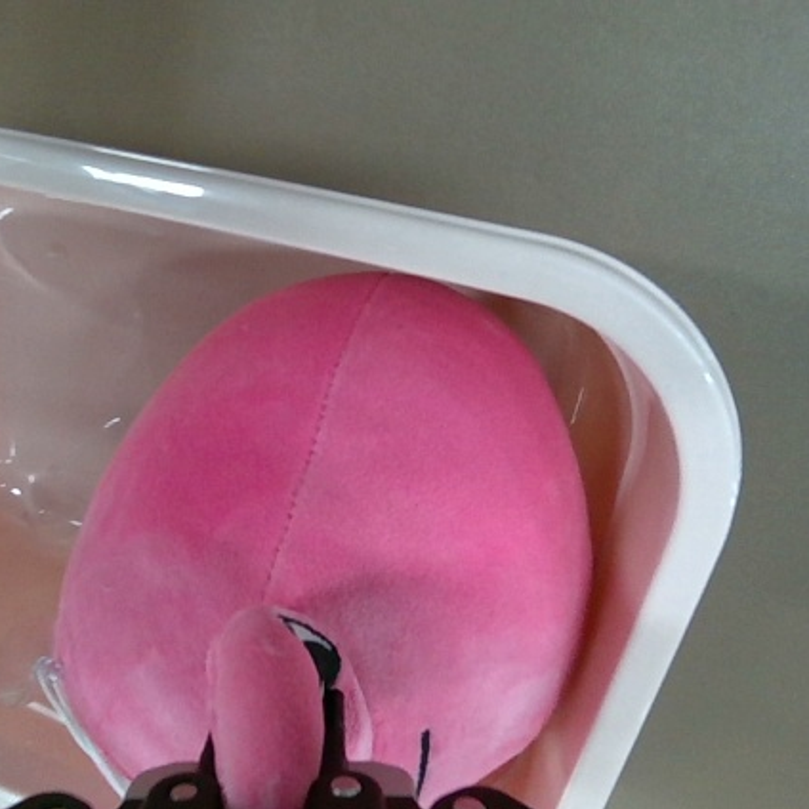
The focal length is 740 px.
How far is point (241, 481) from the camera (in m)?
0.183
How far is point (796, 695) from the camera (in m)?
0.331
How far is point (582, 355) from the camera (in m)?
0.298
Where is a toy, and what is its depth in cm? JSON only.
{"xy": [340, 504], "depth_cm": 17.8}
